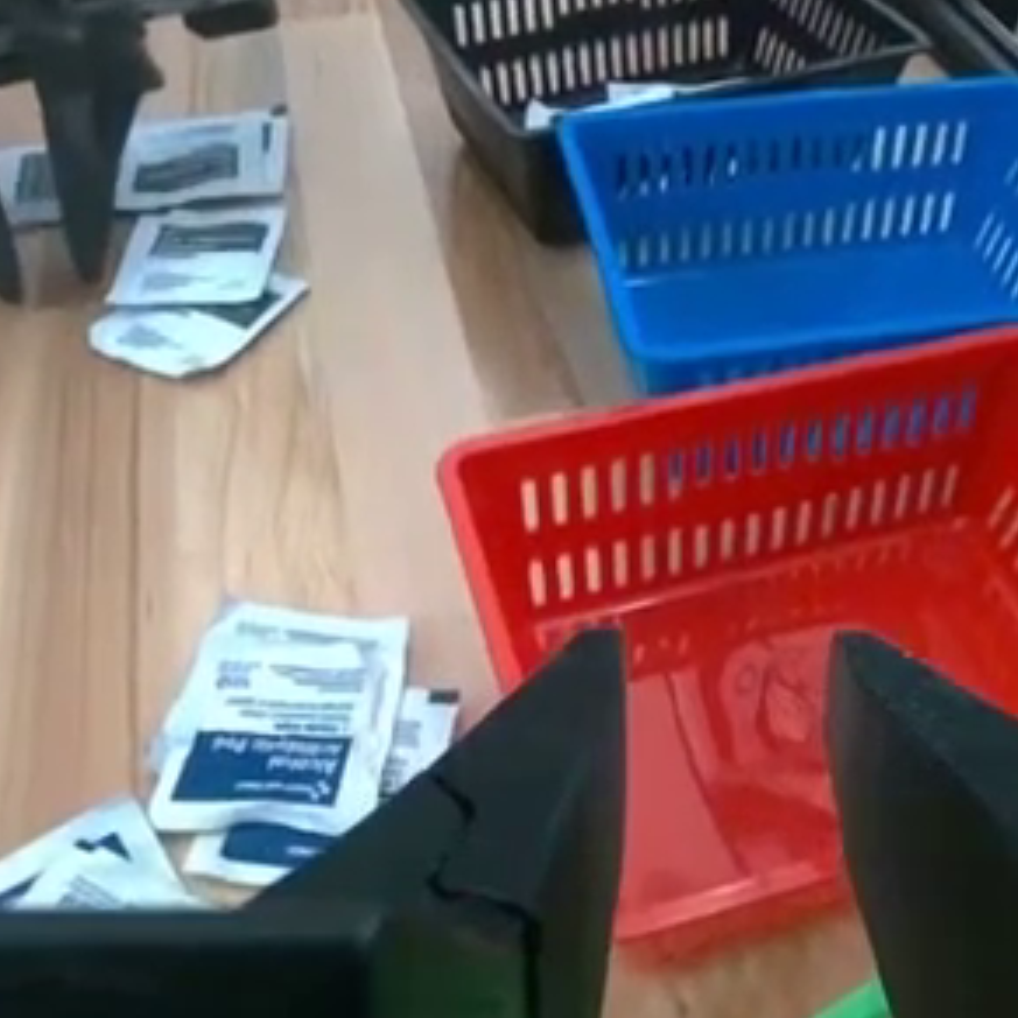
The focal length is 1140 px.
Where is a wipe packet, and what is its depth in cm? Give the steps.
Pixel: (281, 718)
Edges: (172, 713), (391, 737)
Size in pixels = √((391 - 172)² + (737 - 713)²) = 220 px
Physical size ≈ 5.1 cm
Distance from the camera = focal length × physical size / size in pixels = 1140 × 5.1 / 220 = 26.4 cm
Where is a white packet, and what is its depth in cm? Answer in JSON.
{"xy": [250, 855], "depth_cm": 23.7}
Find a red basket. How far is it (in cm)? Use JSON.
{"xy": [918, 495], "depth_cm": 29.4}
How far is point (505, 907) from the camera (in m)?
0.058
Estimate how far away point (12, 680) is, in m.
0.268
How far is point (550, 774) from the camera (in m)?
0.074
